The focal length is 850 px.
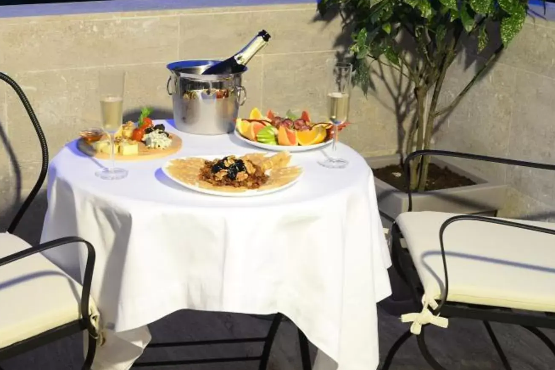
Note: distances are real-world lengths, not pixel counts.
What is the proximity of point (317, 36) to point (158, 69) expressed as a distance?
69 centimetres

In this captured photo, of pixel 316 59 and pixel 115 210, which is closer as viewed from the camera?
pixel 115 210

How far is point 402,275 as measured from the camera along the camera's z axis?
2429 mm

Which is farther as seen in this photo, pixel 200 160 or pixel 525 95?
pixel 525 95

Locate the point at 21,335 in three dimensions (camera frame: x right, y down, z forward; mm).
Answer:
(-570, 336, 1863)

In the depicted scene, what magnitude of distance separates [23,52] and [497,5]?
1689 millimetres

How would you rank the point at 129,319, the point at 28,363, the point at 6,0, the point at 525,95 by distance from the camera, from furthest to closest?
the point at 6,0 → the point at 525,95 → the point at 28,363 → the point at 129,319

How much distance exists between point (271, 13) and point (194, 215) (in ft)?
5.42

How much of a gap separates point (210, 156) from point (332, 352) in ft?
1.97

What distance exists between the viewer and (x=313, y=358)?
2821mm

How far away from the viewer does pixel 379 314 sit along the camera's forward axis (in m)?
3.29

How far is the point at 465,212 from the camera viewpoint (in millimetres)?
3398

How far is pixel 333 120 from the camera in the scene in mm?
2375

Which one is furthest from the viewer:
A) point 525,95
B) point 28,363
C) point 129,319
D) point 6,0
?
point 6,0

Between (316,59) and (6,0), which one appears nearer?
(316,59)

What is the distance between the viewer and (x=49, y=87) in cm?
307

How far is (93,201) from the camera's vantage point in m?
1.99

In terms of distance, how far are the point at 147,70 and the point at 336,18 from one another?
0.83 metres

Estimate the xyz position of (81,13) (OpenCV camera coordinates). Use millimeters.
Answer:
(-723, -633, 3047)

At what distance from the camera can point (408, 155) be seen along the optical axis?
2680mm

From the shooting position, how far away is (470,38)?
3.58m

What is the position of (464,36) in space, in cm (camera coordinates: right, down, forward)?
(75, -61, 357)

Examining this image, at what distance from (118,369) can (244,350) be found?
85cm
